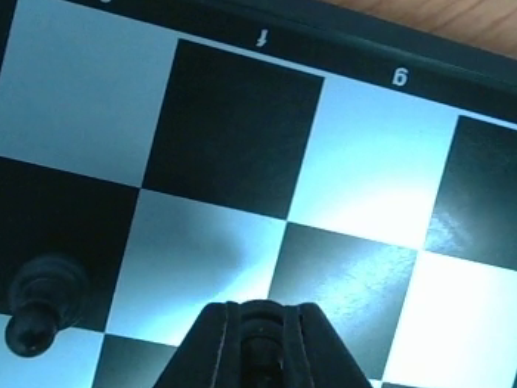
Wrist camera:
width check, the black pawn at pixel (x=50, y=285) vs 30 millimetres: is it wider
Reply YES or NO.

NO.

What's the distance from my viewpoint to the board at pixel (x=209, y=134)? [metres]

Roughly 0.119 metres.

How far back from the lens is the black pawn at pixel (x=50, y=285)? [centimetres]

Roughly 10.8 centimetres.

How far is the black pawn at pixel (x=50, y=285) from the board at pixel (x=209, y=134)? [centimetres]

Roughly 4.2 centimetres.

